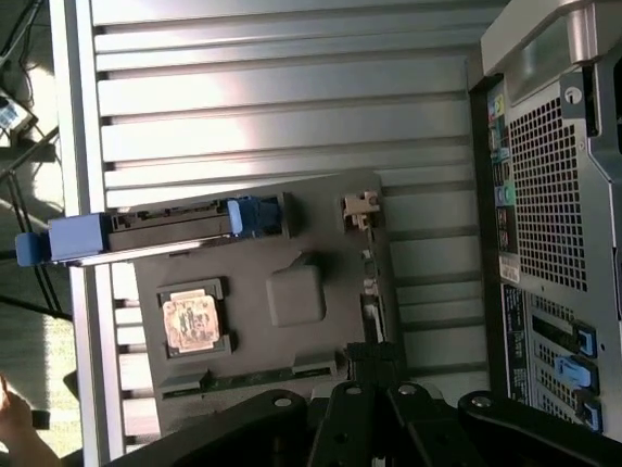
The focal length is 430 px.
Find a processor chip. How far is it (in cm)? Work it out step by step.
Location: (191, 323)
Edge pixels: (186, 291), (195, 350)
Size in the image = sqrt((195 - 186)^2 + (350 - 291)^2) = 60 px
Actual size ≈ 4.9 cm
Distance = focal length * actual size / size in the image = 430 * 4.9 / 60 = 35.1 cm
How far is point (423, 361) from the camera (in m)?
0.372
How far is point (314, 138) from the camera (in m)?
0.372
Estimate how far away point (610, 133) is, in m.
0.221
